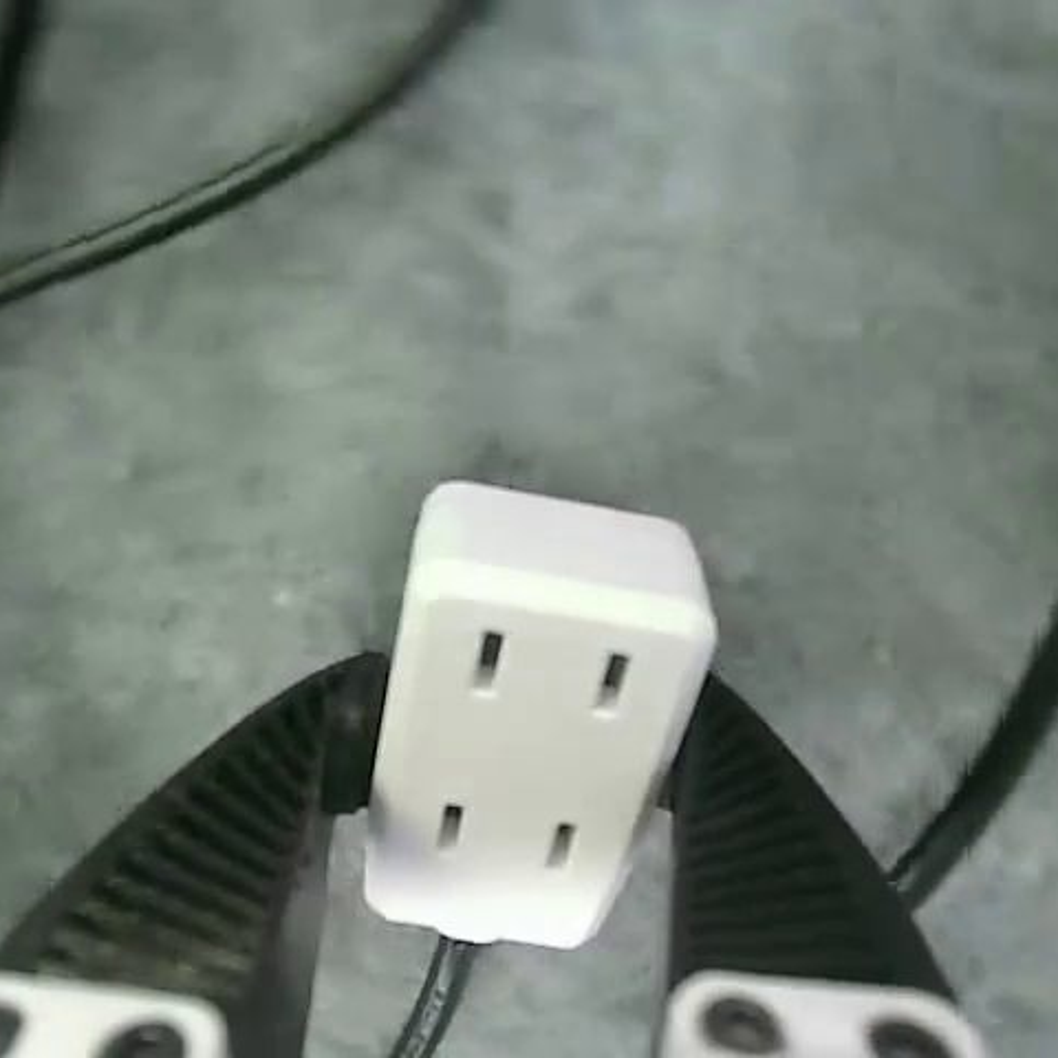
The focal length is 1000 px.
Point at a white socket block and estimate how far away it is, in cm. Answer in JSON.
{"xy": [554, 640], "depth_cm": 10.2}
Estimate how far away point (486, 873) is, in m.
0.117
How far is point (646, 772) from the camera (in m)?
0.109
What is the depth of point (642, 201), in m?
0.116
